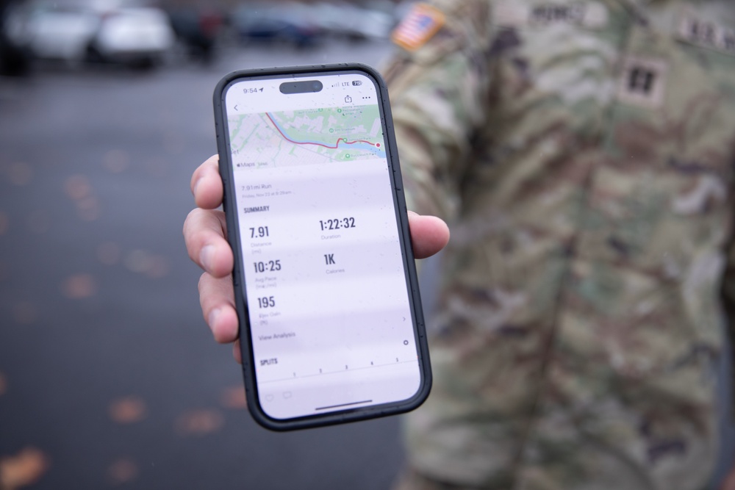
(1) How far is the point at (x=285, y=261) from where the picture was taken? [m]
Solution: about 0.456 m
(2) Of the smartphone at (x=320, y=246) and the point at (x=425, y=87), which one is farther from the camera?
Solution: the point at (x=425, y=87)
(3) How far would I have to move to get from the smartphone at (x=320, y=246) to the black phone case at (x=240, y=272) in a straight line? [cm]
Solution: about 3.8 cm
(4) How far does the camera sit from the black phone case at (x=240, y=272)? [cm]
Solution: about 45.0 cm
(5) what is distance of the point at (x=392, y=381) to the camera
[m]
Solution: about 0.458 m
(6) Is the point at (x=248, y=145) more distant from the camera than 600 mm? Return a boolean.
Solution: false
